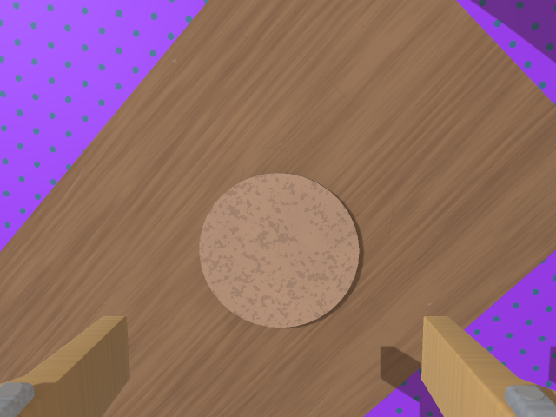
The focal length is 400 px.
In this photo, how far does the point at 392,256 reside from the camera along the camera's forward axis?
244 millimetres

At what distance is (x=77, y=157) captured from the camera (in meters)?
0.24

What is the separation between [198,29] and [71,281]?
176 millimetres

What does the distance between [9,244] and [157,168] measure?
0.365ft

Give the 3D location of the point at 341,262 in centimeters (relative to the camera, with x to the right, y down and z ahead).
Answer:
(3.9, 3.3, 24.3)

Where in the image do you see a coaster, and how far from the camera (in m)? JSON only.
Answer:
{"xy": [279, 249], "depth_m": 0.243}

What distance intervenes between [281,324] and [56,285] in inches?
5.88

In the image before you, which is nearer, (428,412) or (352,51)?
(352,51)

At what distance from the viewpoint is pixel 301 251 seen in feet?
0.80

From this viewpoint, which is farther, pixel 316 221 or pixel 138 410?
pixel 138 410

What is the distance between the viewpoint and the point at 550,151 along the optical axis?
0.751 feet

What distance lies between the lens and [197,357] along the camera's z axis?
0.26m

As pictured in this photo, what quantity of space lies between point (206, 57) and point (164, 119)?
1.72 inches

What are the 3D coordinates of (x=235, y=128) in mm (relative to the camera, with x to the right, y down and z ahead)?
(-25, -48, 235)

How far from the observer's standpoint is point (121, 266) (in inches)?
10.01

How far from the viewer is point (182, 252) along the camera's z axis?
25.1 centimetres

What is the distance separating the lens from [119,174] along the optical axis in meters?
0.24

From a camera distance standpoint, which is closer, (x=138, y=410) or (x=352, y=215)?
(x=352, y=215)
